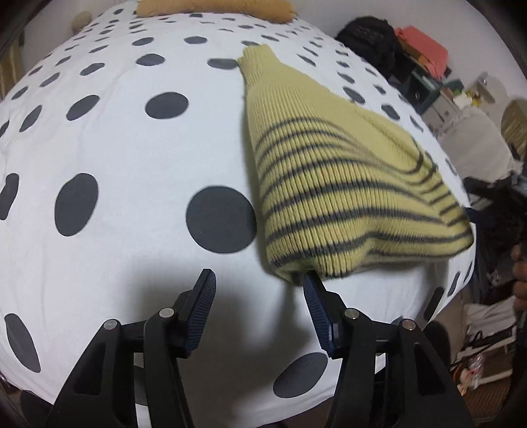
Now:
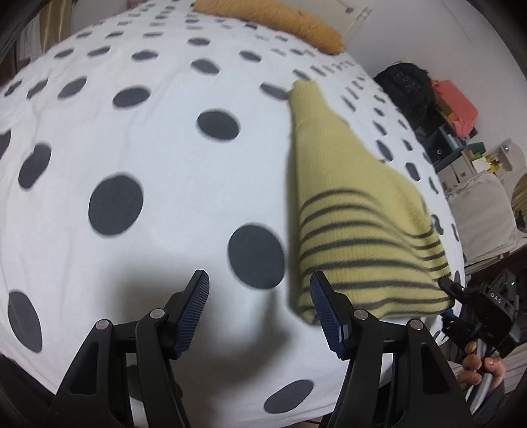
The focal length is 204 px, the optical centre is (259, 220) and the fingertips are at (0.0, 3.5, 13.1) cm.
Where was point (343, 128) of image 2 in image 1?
[300, 76]
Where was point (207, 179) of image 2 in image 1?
[159, 156]
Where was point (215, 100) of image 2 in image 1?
[162, 85]
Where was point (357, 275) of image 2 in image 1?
[333, 206]
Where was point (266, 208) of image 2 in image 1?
[223, 169]
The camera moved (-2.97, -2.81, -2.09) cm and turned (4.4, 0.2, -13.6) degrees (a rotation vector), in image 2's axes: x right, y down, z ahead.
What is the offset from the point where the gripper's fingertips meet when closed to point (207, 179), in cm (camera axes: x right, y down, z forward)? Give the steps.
Match in image 1: (159, 156)
Lens distortion: too large to triangulate
Depth ≈ 19.4 cm
Right of the camera ≈ -5.1 cm
Down from the camera ≈ -4.1 cm
Offset = (right, down, depth) − fingertips = (-5.1, -4.1, 19.4) − (0.0, 3.5, 13.1) = (-5.1, -7.6, 6.3) cm
Is that point where the fingertips would close? no
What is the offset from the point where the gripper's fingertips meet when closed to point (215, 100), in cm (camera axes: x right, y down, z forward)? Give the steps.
Match in image 1: (162, 85)
Lens distortion: too large to triangulate
Depth ≈ 25.0 cm
Right of the camera ≈ -6.3 cm
Down from the camera ≈ -17.2 cm
Offset = (right, down, depth) − fingertips = (-6.3, -17.2, 25.0) − (0.0, 3.5, 13.1) = (-6.3, -20.7, 11.9) cm
Is that point where the fingertips would close? no
